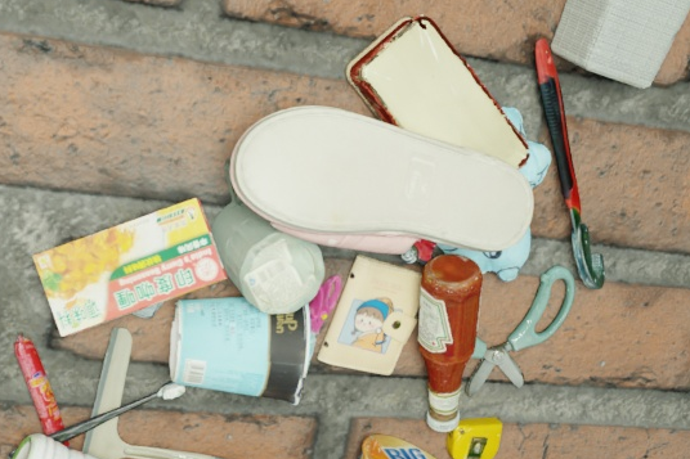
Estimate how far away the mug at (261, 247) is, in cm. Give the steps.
Edges: (211, 223), (317, 293)
Real size across the line of sight ≈ 11.4 cm
Size in the image = √((317 - 211)² + (293 - 223)²) = 127 px
Focal length ≈ 1180 px
Depth = focal length · real size / size in the image = 1180 · 11.4 / 127 = 105.9 cm
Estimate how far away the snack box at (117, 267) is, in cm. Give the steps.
Edges: (46, 296), (212, 238)
Real size across the line of sight ≈ 15.7 cm
Size in the image = √((212 - 46)² + (296 - 238)²) = 176 px
Depth = focal length · real size / size in the image = 1180 · 15.7 / 176 = 105.3 cm
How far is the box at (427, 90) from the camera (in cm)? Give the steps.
Edges: (402, 19), (521, 166)
Real size across the line of sight ≈ 17.1 cm
Size in the image = √((521 - 402)² + (166 - 19)²) = 189 px
Depth = focal length · real size / size in the image = 1180 · 17.1 / 189 = 106.8 cm
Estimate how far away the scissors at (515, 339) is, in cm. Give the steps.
Edges: (556, 265), (471, 394)
Real size across the line of sight ≈ 16.0 cm
Size in the image = √((556 - 471)² + (394 - 265)²) = 154 px
Depth = focal length · real size / size in the image = 1180 · 16.0 / 154 = 122.6 cm
